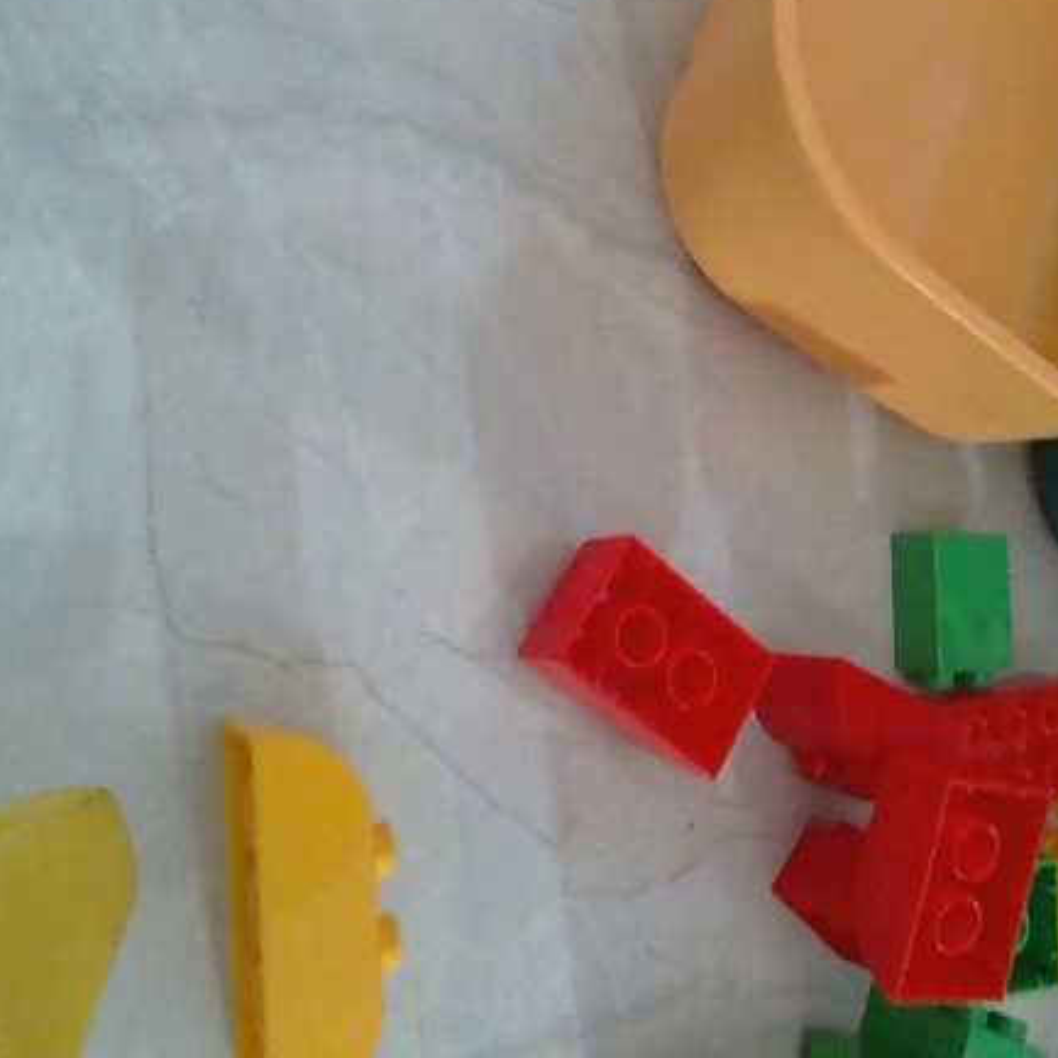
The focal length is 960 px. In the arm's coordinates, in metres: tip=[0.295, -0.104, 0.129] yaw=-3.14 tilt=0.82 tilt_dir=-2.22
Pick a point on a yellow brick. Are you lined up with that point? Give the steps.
Yellow brick: pixel (304, 888)
Spot straight below the gripper: (343, 755)
Gap right in the picture: about -0.006 m
Gap up in the picture: about -0.020 m
Picture right, in the arm's axes = (cos(yaw), sin(yaw)) = (cos(-3.14), sin(-3.14)) = (-1.000, -0.002)
Picture up, in the arm's axes = (-sin(yaw), cos(yaw)) = (0.002, -1.000)
Move = gap right * picture right + gap up * picture up = -0.006 * (-1.000, -0.002) + (-0.020) * (0.002, -1.000) = (0.006, 0.020) m
Goal = tip + move = (0.295, -0.104) + (0.006, 0.020) = (0.301, -0.084) m
Distance to move = sqrt(0.006^2 + 0.020^2) = 0.021 m
Lined up (within 0.02 m)? 0.021 >= 0.02, so no
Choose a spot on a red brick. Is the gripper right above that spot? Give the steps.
Red brick: pixel (646, 648)
Spot straight below the gripper: (343, 755)
Gap right in the picture: about 0.066 m
Gap up in the picture: about 0.017 m
Picture right, in the arm's axes = (cos(yaw), sin(yaw)) = (cos(-3.14), sin(-3.14)) = (-1.000, -0.002)
Picture up, in the arm's axes = (-sin(yaw), cos(yaw)) = (0.002, -1.000)
Move = gap right * picture right + gap up * picture up = 0.066 * (-1.000, -0.002) + 0.017 * (0.002, -1.000) = (-0.066, -0.017) m
Goal = tip + move = (0.295, -0.104) + (-0.066, -0.017) = (0.229, -0.121) m
Distance to move = sqrt((-0.066)^2 + (-0.017)^2) = 0.068 m
Lined up (within 0.02 m)? 0.068 >= 0.02, so no
